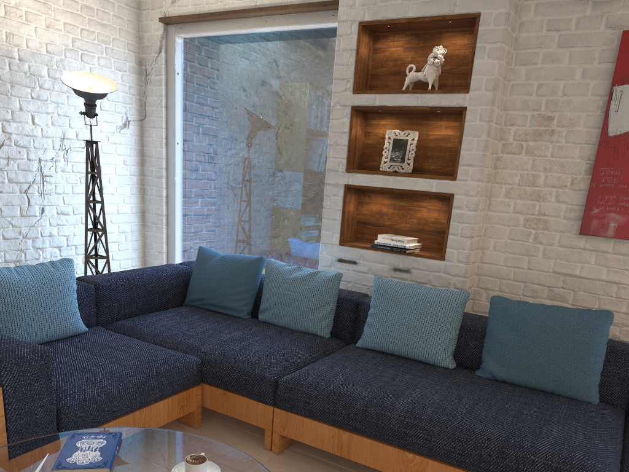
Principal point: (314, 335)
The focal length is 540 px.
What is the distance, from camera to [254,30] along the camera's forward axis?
143 inches

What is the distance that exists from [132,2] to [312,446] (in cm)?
352

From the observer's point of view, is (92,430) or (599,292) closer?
(92,430)

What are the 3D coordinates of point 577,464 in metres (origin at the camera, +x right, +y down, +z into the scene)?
(0.94, 0.46, 1.91)

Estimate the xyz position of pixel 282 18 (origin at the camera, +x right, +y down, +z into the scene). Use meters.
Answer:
(-0.20, -2.05, 3.47)

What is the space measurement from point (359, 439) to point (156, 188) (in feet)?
9.68

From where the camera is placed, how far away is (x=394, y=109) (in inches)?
119

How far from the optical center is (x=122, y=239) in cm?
432

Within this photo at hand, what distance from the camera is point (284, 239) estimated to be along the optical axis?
153 inches

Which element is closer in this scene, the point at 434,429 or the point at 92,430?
the point at 92,430

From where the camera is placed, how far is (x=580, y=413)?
2250 mm

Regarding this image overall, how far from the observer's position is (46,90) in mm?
3538

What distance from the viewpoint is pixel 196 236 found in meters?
4.32

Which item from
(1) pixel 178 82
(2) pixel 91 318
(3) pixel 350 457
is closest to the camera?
(3) pixel 350 457

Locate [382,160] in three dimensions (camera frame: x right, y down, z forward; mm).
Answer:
(405, -1038, 3165)

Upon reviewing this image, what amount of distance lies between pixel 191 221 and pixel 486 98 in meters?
2.46

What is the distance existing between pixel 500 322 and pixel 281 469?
125 cm

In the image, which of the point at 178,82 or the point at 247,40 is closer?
the point at 247,40

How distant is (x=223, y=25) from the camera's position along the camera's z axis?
3705mm

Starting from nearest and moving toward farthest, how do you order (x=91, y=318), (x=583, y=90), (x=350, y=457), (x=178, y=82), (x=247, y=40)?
1. (x=350, y=457)
2. (x=583, y=90)
3. (x=91, y=318)
4. (x=247, y=40)
5. (x=178, y=82)

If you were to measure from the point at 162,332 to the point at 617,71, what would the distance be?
263 cm

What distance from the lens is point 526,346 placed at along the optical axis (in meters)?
2.48

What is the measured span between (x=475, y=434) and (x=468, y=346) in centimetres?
78
